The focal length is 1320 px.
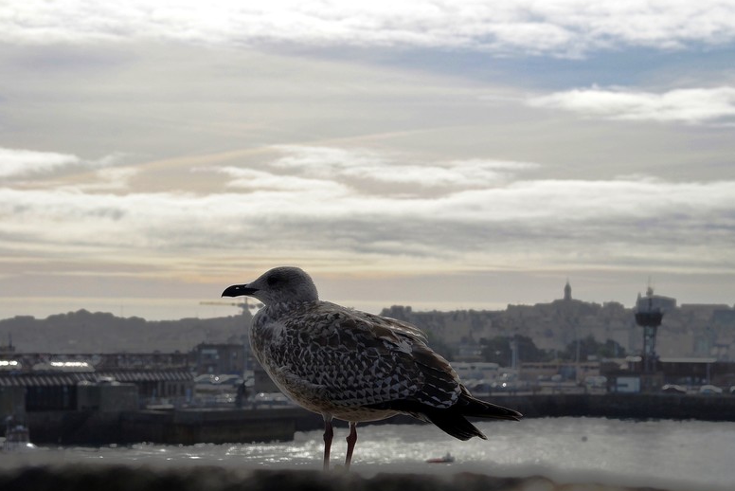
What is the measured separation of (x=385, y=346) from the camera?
5.11m

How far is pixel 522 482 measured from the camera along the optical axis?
7.58ft

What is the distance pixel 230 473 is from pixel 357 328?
2.66 metres

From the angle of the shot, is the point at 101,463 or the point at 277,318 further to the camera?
the point at 277,318

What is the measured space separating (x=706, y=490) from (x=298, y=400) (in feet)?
10.3

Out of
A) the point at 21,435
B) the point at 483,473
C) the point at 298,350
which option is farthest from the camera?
the point at 21,435

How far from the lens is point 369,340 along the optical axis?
5.14 meters

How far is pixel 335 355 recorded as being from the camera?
510 centimetres

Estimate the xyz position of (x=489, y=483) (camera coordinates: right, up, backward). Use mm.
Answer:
(216, -423, -2337)

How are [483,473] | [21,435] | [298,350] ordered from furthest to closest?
[21,435] > [298,350] > [483,473]

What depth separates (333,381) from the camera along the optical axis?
511 centimetres

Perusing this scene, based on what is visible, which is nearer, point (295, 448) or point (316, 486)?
point (316, 486)

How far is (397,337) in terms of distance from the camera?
5.21 metres

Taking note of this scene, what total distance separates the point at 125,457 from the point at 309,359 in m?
1.47

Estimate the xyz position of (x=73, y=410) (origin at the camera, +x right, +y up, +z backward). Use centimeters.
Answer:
(-1779, -1000, -7996)

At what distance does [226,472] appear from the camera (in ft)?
8.30

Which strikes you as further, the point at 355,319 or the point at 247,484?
the point at 355,319

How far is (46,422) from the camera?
7816 centimetres

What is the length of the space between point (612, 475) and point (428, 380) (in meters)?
2.61

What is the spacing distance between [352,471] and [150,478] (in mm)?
398

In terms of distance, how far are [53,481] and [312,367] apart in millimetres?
2521

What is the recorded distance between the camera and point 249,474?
2.51 m

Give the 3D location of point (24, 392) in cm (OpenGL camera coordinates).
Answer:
(-2035, -873, -7837)
